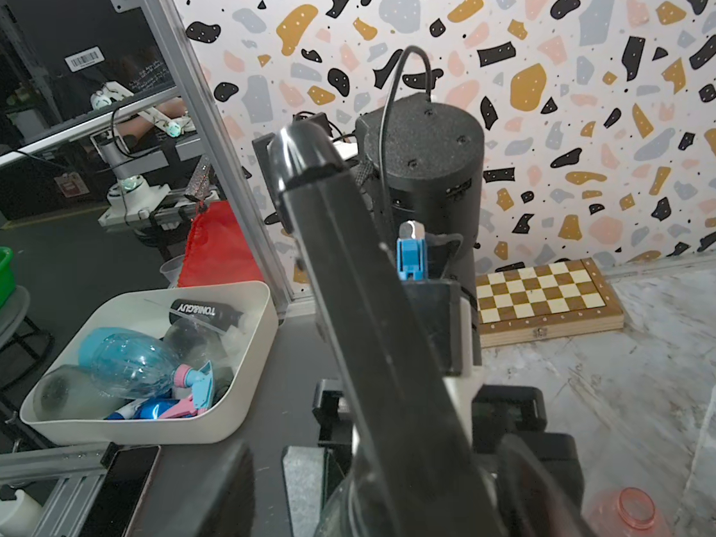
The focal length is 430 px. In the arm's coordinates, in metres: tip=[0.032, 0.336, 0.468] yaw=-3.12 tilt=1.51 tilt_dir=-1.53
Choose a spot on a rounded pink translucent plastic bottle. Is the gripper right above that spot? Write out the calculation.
Rounded pink translucent plastic bottle: pixel (625, 520)
Where the gripper would land: (378, 461)
Error right in the image: about 0.140 m
Error up in the image: about 0.131 m, ignoring height (the point only appears below the landing spot because of the viewpoint)
Image right, in the arm's axes = (cos(yaw), sin(yaw)) = (cos(-3.12), sin(-3.12)) = (-1.000, -0.022)
Image up, in the arm's axes = (-sin(yaw), cos(yaw)) = (0.022, -1.000)
Move = error right * image right + error up * image up = 0.140 * (-1.000, -0.022) + 0.131 * (0.022, -1.000) = (-0.137, -0.134) m
Goal = tip + move = (0.032, 0.336) + (-0.137, -0.134) = (-0.105, 0.202) m
Distance to move = sqrt((-0.137)^2 + (-0.134)^2) = 0.192 m
Lined up (within 0.02 m)? 0.192 >= 0.02, so no
